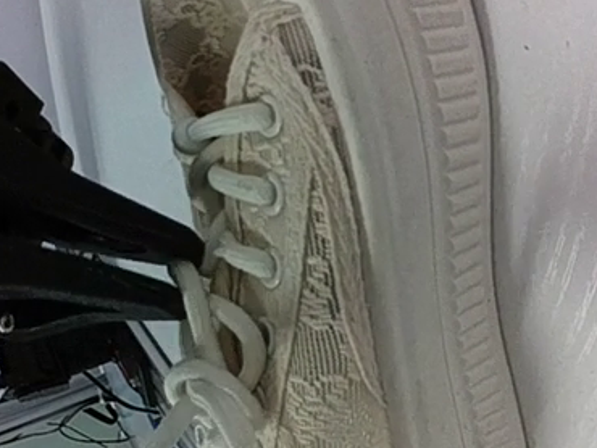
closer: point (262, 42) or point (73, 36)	point (262, 42)
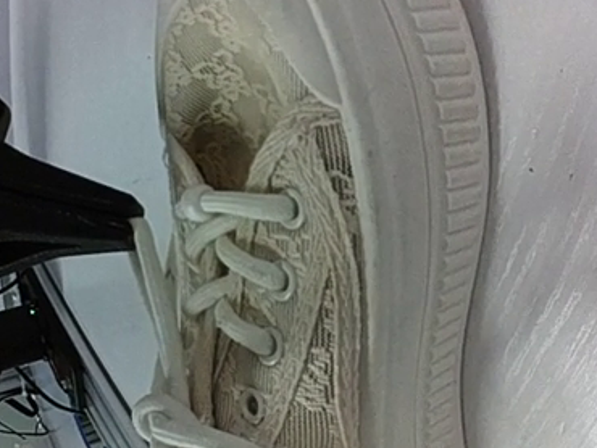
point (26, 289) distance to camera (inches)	22
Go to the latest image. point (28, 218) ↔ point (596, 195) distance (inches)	6
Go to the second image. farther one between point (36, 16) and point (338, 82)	point (36, 16)
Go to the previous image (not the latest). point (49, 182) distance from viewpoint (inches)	5
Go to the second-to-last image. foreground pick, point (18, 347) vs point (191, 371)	point (191, 371)
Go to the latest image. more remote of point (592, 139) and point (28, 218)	point (28, 218)
